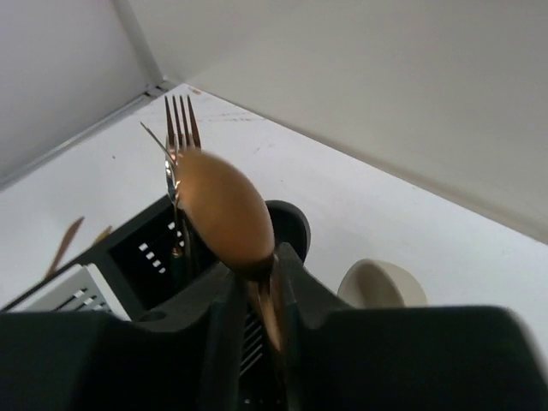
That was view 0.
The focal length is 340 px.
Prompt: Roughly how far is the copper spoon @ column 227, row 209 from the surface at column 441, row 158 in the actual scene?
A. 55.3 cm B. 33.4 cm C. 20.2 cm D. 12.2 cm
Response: B. 33.4 cm

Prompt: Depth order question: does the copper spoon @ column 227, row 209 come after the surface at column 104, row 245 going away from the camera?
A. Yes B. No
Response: B. No

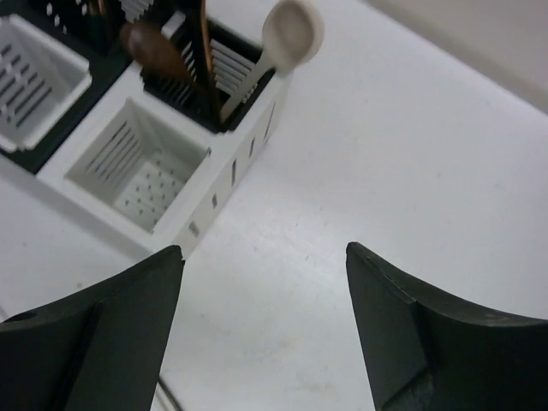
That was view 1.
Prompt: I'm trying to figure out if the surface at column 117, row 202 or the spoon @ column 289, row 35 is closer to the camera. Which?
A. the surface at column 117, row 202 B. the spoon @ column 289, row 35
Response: B. the spoon @ column 289, row 35

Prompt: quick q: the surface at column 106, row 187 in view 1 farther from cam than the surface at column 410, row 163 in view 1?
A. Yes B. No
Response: B. No

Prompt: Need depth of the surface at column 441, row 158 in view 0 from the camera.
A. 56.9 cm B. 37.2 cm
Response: B. 37.2 cm

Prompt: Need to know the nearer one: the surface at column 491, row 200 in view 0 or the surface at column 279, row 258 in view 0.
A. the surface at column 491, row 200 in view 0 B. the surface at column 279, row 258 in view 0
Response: B. the surface at column 279, row 258 in view 0

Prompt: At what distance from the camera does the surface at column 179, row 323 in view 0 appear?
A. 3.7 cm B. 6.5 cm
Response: B. 6.5 cm

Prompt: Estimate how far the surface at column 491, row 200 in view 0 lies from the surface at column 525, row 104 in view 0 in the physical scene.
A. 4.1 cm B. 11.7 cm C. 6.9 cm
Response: B. 11.7 cm

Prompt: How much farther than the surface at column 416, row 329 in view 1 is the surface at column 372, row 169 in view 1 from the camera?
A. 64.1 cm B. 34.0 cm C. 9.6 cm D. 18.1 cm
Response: B. 34.0 cm

